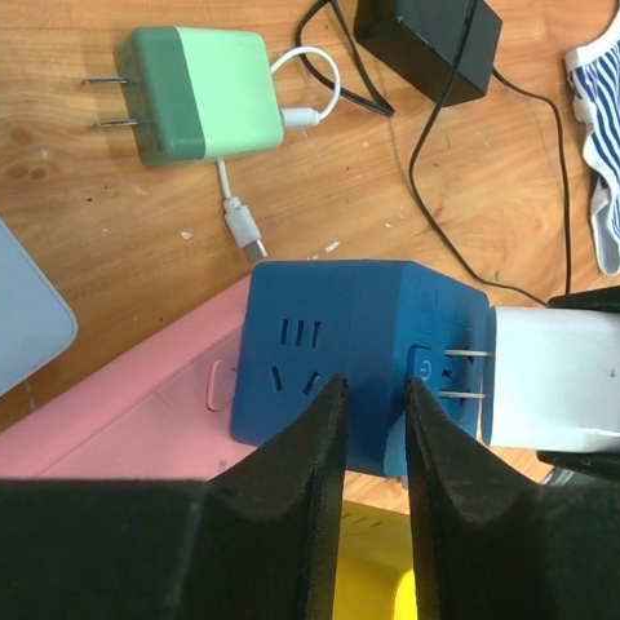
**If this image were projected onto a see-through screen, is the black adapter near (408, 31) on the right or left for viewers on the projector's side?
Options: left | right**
right

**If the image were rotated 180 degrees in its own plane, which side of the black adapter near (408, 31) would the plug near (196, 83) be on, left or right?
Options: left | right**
right

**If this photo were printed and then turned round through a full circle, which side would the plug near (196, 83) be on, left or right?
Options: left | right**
left

